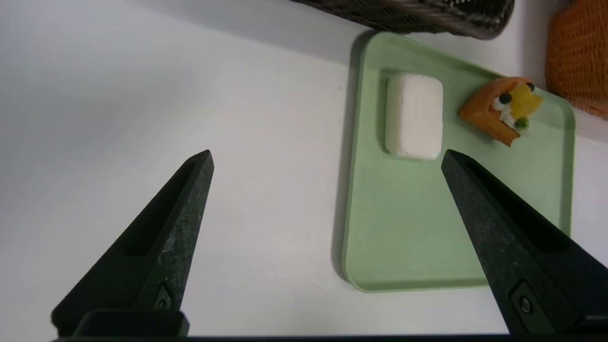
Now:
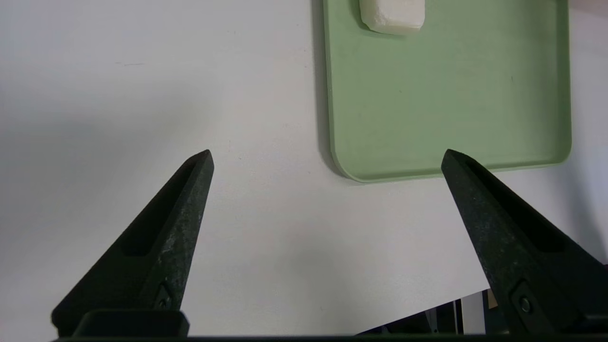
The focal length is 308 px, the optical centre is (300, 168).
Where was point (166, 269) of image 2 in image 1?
on the gripper
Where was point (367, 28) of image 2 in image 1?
[389, 153]
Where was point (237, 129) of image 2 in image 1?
[262, 233]
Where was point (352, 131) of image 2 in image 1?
[361, 241]
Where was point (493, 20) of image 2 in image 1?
[504, 148]
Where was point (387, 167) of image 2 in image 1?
[389, 276]
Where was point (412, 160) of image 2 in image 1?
[412, 271]
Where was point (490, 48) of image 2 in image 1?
[498, 172]
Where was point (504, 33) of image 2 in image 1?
[513, 160]
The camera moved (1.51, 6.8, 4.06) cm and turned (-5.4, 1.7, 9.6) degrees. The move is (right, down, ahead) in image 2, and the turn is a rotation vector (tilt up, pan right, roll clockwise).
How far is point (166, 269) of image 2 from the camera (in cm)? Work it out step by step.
In image 1: it moves with the camera, so can't triangulate
Depth: about 7.7 cm
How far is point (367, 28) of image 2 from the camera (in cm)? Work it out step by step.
In image 1: (389, 153)
Lens distortion: small
Without the rotation = (389, 153) rotated by (5.4, -1.7, -9.6) degrees = (374, 110)
Parallax in y = 110 - 28 = 82 px
Pixels from centre = 110 - 168 = -58 px
Depth = (focal length * move down - pixels from centre * move ahead) / parallax = (308 * 6.8 - (-58) * 4.06) / 82 = (2094.4 - (-235.48)) / 82 = 2329.88 / 82 = 28.4 cm
